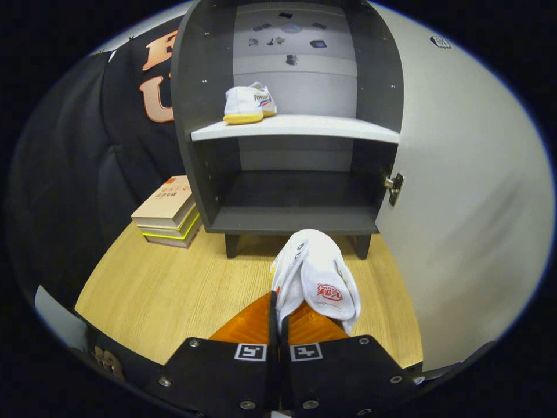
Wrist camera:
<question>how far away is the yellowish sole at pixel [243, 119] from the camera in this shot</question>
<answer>246 mm</answer>
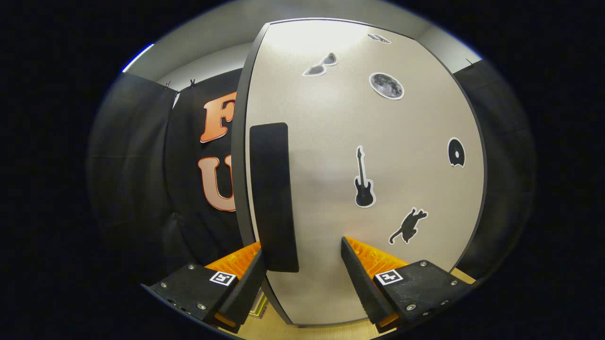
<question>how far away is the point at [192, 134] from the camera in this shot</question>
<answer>691 mm</answer>
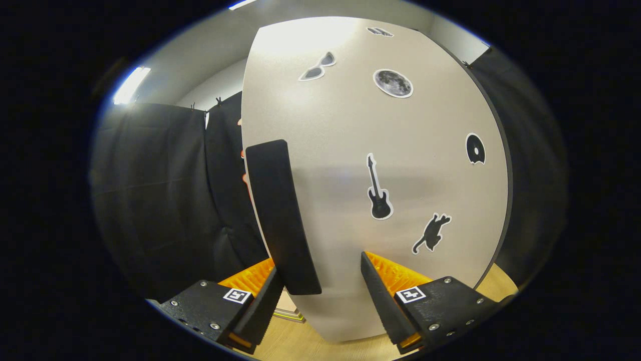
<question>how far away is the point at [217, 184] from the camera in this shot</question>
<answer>868 mm</answer>
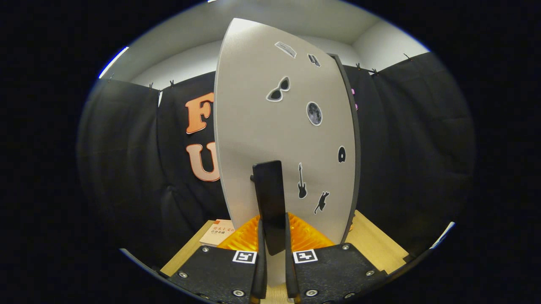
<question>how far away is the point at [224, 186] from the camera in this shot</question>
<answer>125 mm</answer>
